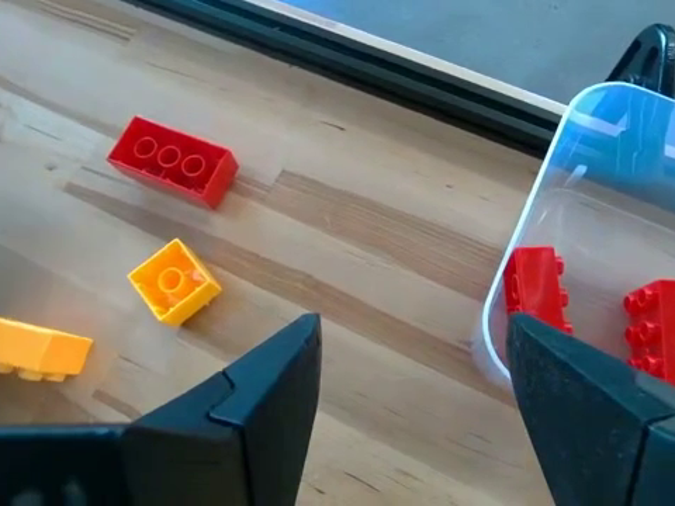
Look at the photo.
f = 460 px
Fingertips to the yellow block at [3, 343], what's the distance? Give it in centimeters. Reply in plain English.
The fingertips are 22.4 cm from the yellow block at [3, 343].

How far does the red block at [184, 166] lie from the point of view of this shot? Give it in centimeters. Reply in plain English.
That's 25.6 cm.

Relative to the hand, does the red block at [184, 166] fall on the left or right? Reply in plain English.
It's left for the red block at [184, 166].

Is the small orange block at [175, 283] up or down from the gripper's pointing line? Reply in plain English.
In gripper coordinates, pointing straight at the small orange block at [175, 283] requires the gripper to move down.

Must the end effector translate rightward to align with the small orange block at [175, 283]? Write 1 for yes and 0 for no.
0

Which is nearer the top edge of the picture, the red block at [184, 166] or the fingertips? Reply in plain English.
The red block at [184, 166] is closer to the top edge than the fingertips.

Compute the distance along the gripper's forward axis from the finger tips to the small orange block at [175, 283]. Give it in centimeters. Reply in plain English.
Around 12.1 cm to go.

